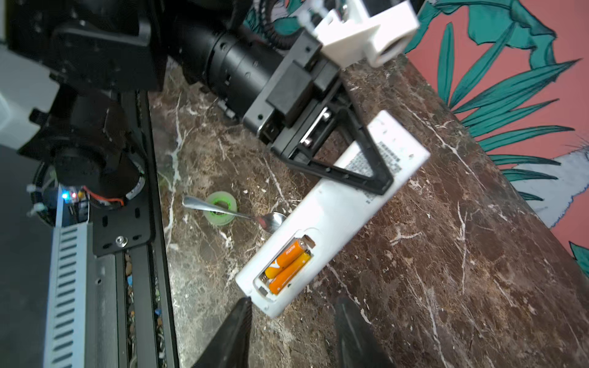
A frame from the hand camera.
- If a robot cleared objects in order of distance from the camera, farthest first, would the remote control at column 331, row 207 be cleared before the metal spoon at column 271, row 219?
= no
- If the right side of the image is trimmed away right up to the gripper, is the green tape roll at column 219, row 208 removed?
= no
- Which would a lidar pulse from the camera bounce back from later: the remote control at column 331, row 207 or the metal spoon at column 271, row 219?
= the metal spoon
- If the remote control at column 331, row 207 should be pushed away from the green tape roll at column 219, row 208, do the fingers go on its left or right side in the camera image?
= left
